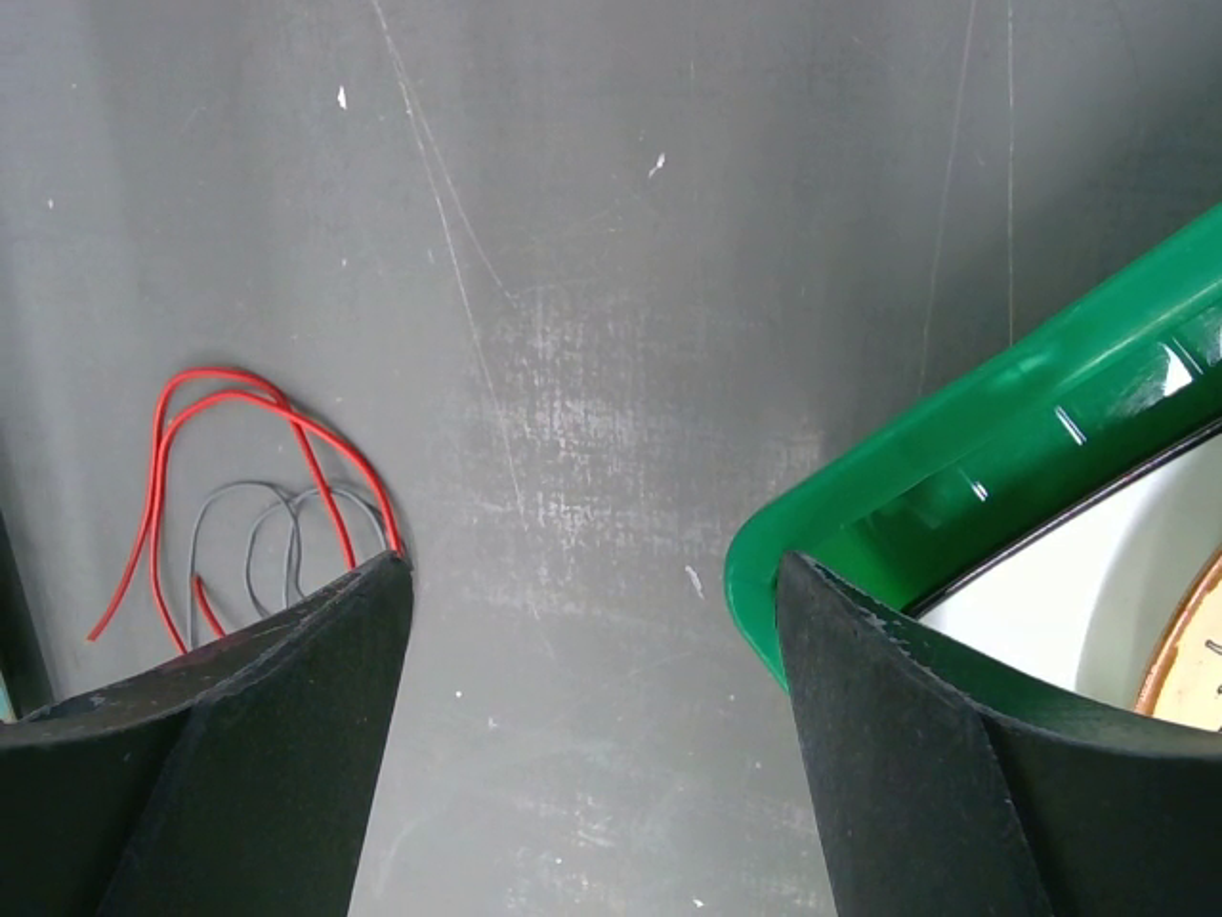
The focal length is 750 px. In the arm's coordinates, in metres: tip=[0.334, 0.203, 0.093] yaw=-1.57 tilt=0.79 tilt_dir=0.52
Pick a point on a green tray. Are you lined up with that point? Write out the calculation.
Green tray: pixel (913, 516)
Where the gripper would land if lowered vertically: (714, 486)
Offset right in the image ~ 0.055 m
Offset up in the image ~ 0.002 m
Image right, in the arm's axes = (cos(yaw), sin(yaw)) = (cos(-1.57), sin(-1.57)) = (0.001, -1.000)
Image up, in the arm's axes = (-sin(yaw), cos(yaw)) = (1.000, 0.001)
Move = offset right * image right + offset up * image up = 0.055 * (0.001, -1.000) + 0.002 * (1.000, 0.001) = (0.002, -0.055) m
Goal = tip + move = (0.334, 0.203) + (0.002, -0.055) = (0.336, 0.148) m
Length of the move = sqrt(0.002**2 + (-0.055)**2) = 0.055 m
Lined up (within 0.02 m)? 0.055 >= 0.02, so no
